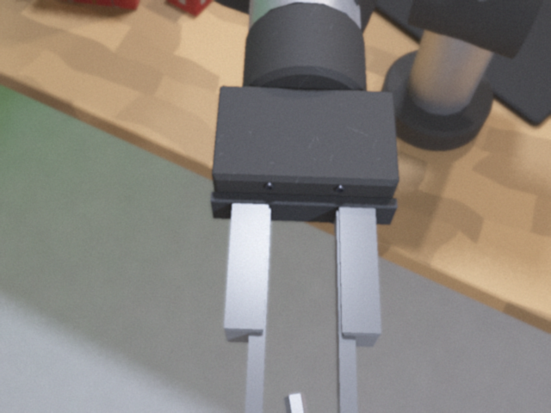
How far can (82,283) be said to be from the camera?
1.226 metres

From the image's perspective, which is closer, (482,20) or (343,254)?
(343,254)

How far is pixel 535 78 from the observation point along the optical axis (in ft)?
2.222

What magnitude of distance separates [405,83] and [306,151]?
1.228 ft

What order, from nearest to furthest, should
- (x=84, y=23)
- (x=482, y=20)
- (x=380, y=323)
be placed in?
(x=380, y=323) < (x=482, y=20) < (x=84, y=23)

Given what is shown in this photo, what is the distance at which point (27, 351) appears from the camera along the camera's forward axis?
116.3cm

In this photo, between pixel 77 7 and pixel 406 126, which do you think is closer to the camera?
pixel 406 126

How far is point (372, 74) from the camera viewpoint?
69.0 cm

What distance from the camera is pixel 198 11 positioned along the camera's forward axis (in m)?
0.718

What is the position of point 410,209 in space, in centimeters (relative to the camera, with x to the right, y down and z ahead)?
(13.3, 0.3, 61.5)

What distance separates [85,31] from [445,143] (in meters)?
0.418

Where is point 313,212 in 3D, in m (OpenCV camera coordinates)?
(0.019, 0.003, 0.310)

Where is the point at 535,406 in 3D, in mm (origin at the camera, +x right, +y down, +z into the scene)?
(476, 366, 1138)

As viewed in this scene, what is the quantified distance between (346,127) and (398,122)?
33.8cm

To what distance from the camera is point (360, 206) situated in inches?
11.93

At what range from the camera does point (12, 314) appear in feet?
3.919

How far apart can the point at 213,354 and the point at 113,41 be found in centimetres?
66.0

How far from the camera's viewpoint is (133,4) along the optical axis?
0.718 m

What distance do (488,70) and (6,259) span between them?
988mm

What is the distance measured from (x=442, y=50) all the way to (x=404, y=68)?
0.100 m

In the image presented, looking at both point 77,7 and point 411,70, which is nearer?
point 411,70

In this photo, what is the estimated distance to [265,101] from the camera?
31.5cm

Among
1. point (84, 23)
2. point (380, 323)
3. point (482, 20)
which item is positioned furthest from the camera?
point (84, 23)
